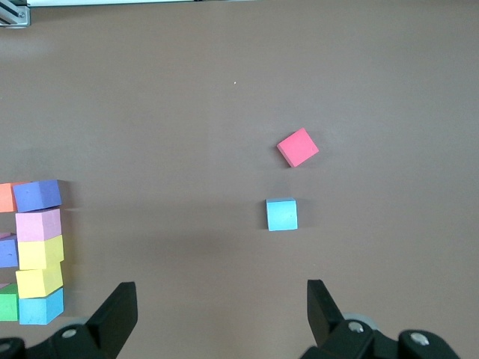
> will need to grip the loose light blue cube near x=281, y=215, how wide is it
In millimetres, please. Reply in plain English.
Somewhere near 63 mm.
> How far away does the loose light blue cube near x=281, y=215 sit from the point where this was shot (millimetres)? Reply in plain English.
597 mm or so.
> In this picture, how far from the camera is the red cube near x=297, y=146 (millimetres)? Reply in plain English.
587 mm.
